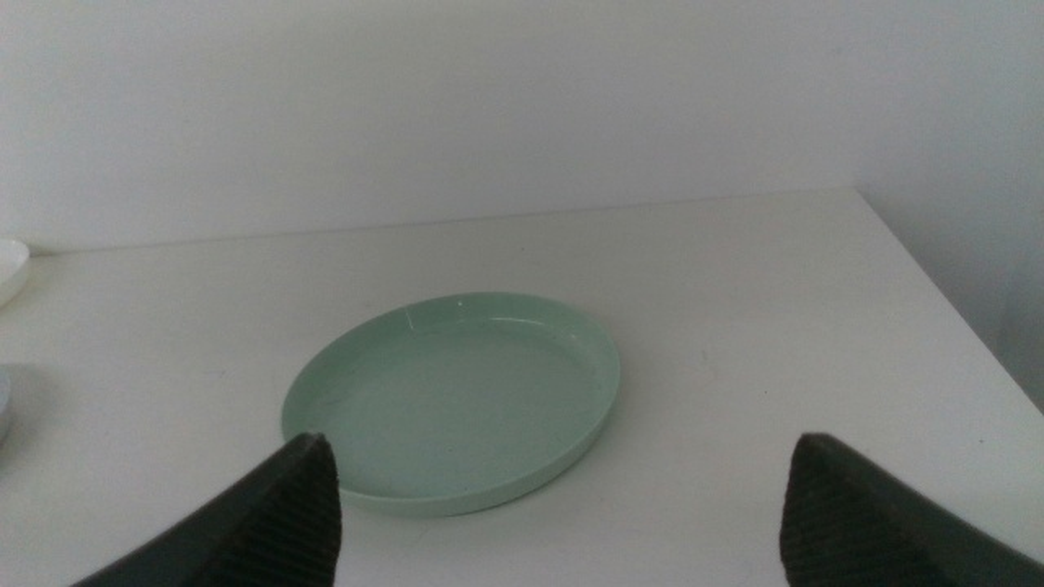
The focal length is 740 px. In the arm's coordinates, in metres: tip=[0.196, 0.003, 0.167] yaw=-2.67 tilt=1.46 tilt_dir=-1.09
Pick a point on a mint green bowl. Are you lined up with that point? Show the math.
Mint green bowl: pixel (457, 400)
Where the gripper would land if lowered vertically: below the picture
Offset right in the picture ≈ -0.059 m
Offset up in the picture ≈ 0.250 m
Picture right, in the arm's axes = (cos(yaw), sin(yaw)) = (cos(-2.67), sin(-2.67)) = (-0.891, -0.454)
Picture up, in the arm's axes = (-sin(yaw), cos(yaw)) = (0.454, -0.891)
Move = offset right × picture right + offset up × picture up = -0.059 × (-0.891, -0.454) + 0.250 × (0.454, -0.891) = (0.166, -0.196) m
Target = tip + move = (0.196, 0.003) + (0.166, -0.196) = (0.362, -0.193) m
Length of the move = √(0.166² + (-0.196)²) = 0.257 m
Lined up (within 0.02 m)? 0.257 ≥ 0.02, so no
